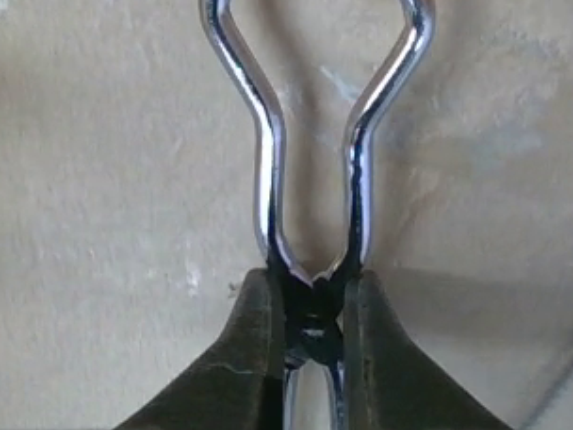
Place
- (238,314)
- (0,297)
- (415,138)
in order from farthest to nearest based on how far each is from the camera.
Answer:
(0,297)
(415,138)
(238,314)

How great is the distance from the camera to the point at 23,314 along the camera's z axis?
0.537ft

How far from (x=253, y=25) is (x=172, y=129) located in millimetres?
24

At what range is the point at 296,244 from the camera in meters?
0.150

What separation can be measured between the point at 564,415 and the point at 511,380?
1.3 cm

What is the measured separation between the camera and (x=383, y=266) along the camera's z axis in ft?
0.491

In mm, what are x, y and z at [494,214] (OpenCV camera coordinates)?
(37, 0, 143)

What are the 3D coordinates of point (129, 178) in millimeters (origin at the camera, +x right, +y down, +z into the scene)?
(-28, -7, 150)

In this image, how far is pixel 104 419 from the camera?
0.170 m

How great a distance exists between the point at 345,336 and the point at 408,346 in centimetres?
1.1

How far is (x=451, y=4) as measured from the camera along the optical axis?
5.17 inches

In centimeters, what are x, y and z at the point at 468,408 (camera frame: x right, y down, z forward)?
(1.9, 2.0, 8.5)

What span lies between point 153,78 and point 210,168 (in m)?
0.019

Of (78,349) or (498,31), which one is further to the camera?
(78,349)

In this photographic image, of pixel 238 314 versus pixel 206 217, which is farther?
pixel 206 217

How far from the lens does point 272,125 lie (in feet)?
0.459

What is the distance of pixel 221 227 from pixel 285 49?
0.114 feet

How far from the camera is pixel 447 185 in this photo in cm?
14.2

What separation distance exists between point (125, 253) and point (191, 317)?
0.69 inches

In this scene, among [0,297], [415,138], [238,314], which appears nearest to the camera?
[238,314]

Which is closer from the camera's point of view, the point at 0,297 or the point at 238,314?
the point at 238,314

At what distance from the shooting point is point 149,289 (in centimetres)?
15.8

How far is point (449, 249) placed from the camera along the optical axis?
147mm
